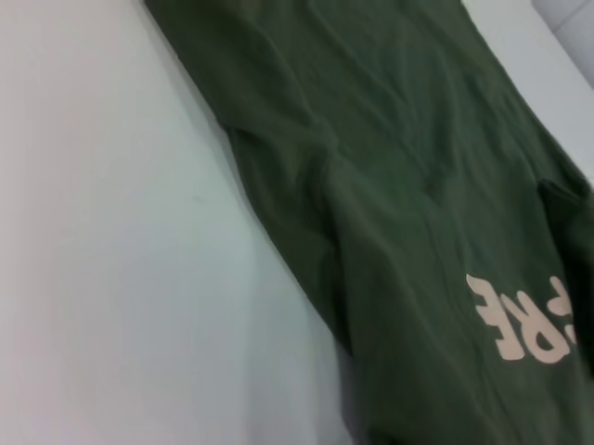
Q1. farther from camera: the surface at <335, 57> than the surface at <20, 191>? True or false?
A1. true

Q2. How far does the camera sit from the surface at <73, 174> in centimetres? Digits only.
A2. 21.7

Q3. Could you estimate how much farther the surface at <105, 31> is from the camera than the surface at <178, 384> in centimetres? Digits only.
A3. 7.8

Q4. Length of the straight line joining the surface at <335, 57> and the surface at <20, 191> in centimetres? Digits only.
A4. 26.2

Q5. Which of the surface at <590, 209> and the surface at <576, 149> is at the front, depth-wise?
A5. surface at <590, 209>

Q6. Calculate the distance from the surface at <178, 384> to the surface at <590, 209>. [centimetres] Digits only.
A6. 35.9

